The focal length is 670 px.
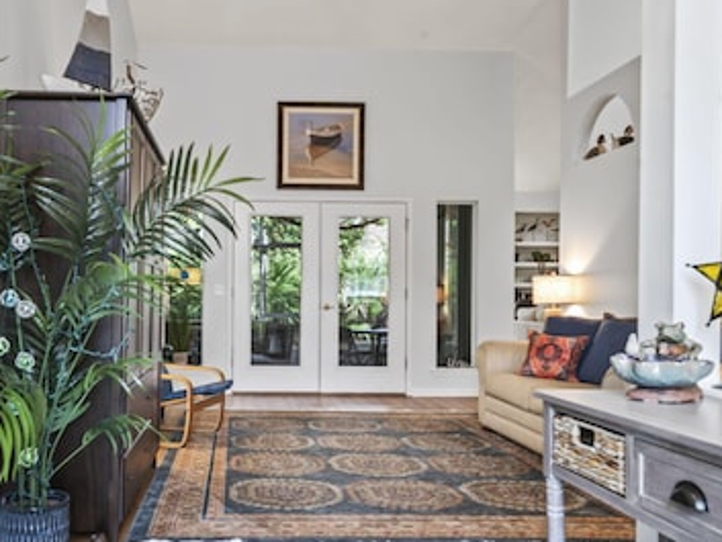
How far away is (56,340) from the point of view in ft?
7.67

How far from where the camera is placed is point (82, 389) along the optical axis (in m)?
2.13

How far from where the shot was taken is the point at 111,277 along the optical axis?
210cm

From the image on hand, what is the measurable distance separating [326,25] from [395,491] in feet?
16.3

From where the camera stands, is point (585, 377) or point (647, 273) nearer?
point (647, 273)

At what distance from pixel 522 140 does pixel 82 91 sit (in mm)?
8238

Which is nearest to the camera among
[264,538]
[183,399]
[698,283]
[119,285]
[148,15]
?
[698,283]

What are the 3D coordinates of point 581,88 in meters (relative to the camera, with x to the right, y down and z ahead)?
(1.85, -1.53, 6.26)

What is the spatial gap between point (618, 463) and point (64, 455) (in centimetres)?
199

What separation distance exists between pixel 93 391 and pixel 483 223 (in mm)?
5399

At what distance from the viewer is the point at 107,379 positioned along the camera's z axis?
2.46m

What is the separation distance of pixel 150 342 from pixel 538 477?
2.19 m

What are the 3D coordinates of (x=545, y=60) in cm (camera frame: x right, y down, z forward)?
(185, -215, 755)

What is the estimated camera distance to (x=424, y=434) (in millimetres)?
4932

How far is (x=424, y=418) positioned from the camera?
18.6 ft

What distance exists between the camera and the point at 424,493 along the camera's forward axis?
3356 mm

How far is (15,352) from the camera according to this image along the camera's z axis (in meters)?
2.26

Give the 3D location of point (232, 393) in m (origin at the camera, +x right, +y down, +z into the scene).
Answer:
(-1.32, 1.26, 6.69)

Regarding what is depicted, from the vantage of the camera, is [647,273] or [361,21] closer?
[647,273]

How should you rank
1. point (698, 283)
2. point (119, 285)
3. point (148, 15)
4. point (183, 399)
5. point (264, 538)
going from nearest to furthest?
point (698, 283), point (119, 285), point (264, 538), point (183, 399), point (148, 15)

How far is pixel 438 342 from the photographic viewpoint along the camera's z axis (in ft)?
23.7

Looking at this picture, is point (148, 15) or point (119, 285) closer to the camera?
point (119, 285)

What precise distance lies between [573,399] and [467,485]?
2.17 meters
